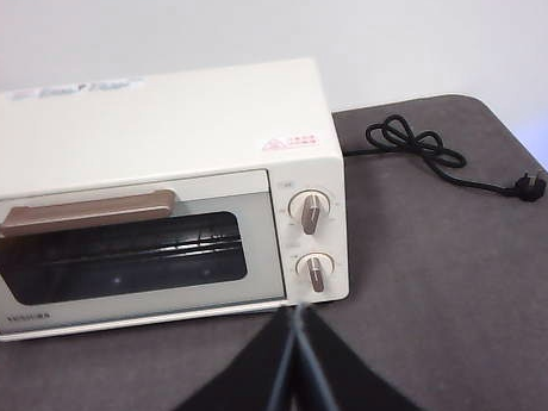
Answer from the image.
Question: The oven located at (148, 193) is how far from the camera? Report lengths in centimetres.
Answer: 45.1cm

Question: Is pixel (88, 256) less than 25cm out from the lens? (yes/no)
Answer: no

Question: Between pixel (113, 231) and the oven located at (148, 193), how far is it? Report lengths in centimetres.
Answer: 5.7cm

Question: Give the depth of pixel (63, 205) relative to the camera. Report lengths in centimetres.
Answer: 45.2cm

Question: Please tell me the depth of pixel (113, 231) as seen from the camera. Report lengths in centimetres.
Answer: 48.0cm

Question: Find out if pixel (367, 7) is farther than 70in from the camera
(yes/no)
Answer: no

